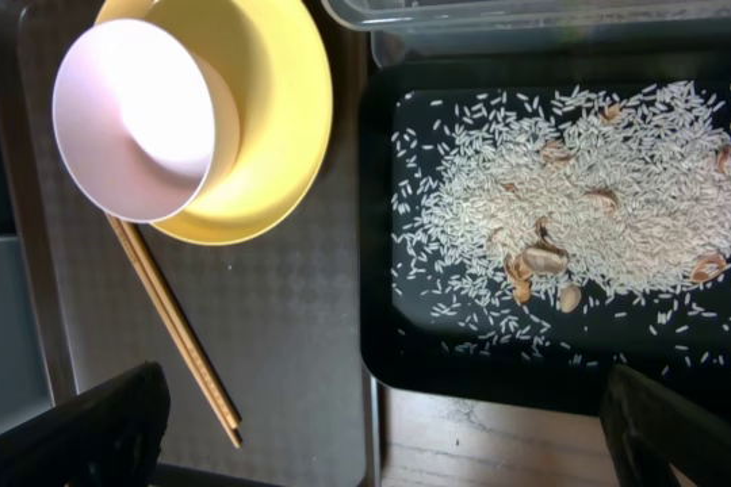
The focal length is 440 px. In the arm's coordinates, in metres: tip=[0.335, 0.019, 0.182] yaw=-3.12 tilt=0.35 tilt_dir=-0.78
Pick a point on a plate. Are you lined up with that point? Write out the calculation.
Plate: pixel (255, 38)
Going straight down, the gripper lands at: (455, 244)
Gap right in the image ≈ -0.131 m
Gap up in the image ≈ 0.130 m
Image right, in the arm's axes = (cos(yaw), sin(yaw)) = (cos(-3.12), sin(-3.12)) = (-1.000, -0.022)
Image up, in the arm's axes = (-sin(yaw), cos(yaw)) = (0.022, -1.000)
Move = gap right × image right + gap up × image up = -0.131 × (-1.000, -0.022) + 0.130 × (0.022, -1.000) = (0.134, -0.127) m
Target = tip + move = (0.335, 0.019) + (0.134, -0.127) = (0.469, -0.108) m
Distance to move = √(0.134² + (-0.127)²) = 0.185 m
Lined up (within 0.02 m)? 0.185 ≥ 0.02, so no
